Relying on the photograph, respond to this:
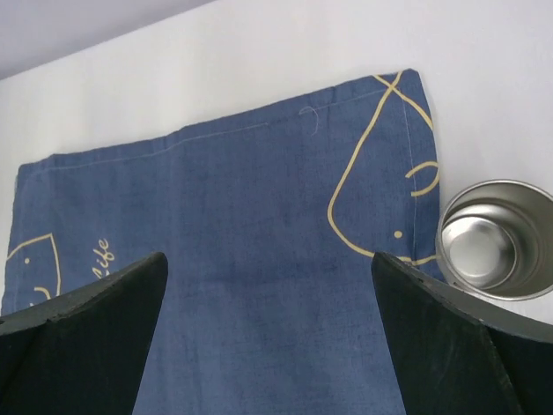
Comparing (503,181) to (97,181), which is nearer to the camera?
(503,181)

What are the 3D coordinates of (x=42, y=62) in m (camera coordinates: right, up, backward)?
(-0.368, 0.228, -0.539)

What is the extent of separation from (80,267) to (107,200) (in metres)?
0.086

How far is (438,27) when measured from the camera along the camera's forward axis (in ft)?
1.128

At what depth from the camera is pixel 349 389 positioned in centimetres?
29.2

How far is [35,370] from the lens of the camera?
0.223ft

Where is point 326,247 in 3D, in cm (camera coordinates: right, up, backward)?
(4.7, -3.7, -32.6)

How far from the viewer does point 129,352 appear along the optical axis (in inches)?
4.38

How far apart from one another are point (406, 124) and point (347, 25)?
0.137 m

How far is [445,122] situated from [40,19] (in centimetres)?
53.1

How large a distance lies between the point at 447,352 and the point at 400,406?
0.237 metres

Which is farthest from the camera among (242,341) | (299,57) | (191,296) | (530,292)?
(299,57)

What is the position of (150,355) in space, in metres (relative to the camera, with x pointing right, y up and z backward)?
(-0.131, -0.154, -0.355)

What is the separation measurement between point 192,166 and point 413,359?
1.094 feet

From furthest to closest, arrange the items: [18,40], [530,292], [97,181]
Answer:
[18,40]
[97,181]
[530,292]

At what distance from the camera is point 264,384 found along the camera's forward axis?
1.030ft

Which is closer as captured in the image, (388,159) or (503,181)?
(503,181)

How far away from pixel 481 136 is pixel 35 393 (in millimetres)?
349

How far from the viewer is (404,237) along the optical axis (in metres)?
0.307

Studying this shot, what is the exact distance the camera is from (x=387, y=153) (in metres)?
0.329

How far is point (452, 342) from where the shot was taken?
3.29 inches

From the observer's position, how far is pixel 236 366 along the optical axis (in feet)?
1.068

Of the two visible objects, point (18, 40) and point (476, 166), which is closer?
point (476, 166)
